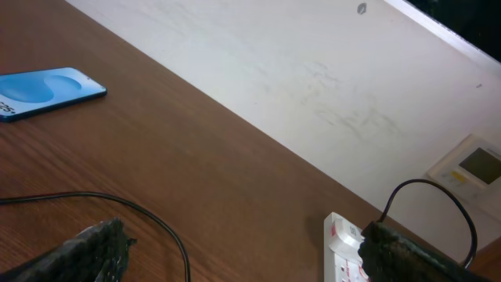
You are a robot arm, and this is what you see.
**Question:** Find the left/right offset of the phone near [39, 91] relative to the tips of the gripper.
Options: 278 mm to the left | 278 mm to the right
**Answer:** 278 mm to the left

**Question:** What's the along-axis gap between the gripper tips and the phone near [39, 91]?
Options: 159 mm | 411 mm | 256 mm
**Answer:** 256 mm

